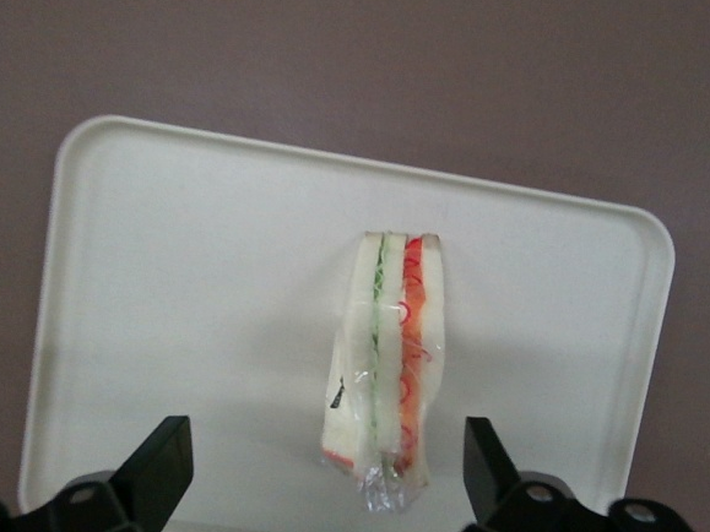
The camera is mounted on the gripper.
Operator: Check whether the point at (660, 307) lies at a greater depth than the point at (527, 509).
Robot: Yes
Operator: What's the distance to the point at (453, 343) from the camera position?
Robot: Approx. 30 centimeters
Operator: Range to the point at (427, 374)?
Robot: Approx. 24 centimeters
Operator: How far away from the viewer does the point at (294, 270) sit?
Robot: Approx. 29 centimeters
Operator: Would you say the point at (34, 259) sits under 71 centimeters away from the camera?
Robot: Yes
Operator: Where along the depth axis is the point at (164, 374), counting from the camera?
Robot: Approx. 30 centimeters
